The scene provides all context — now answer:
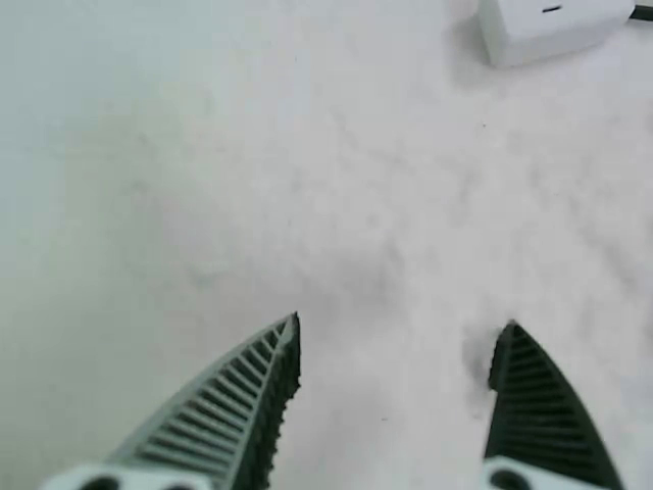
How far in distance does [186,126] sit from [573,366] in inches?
7.17

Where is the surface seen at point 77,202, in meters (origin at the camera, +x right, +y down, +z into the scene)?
(-0.110, -0.019, 0.205)

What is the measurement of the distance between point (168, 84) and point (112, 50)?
3.5cm

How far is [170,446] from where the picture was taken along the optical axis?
0.266 feet

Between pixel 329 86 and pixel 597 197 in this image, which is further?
pixel 329 86

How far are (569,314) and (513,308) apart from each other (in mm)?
19

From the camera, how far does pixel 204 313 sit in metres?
0.19

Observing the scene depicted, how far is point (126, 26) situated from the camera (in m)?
0.22

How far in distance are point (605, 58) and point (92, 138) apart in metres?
0.22

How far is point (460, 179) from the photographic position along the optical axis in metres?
0.18

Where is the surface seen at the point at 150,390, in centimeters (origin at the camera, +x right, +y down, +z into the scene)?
(-7.0, 5.8, 18.5)

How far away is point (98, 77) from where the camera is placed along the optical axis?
215 mm

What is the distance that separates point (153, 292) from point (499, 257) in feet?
0.46

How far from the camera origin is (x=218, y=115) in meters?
0.20

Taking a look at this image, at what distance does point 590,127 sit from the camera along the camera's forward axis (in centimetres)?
17.8

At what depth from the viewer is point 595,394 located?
0.532ft

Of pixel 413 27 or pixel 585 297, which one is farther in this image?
pixel 413 27

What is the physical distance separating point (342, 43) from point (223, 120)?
0.201ft

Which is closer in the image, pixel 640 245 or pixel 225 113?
pixel 640 245

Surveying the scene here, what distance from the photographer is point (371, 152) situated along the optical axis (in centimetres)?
18.9

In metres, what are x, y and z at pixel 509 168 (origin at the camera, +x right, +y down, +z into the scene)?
(0.071, -0.030, 0.180)
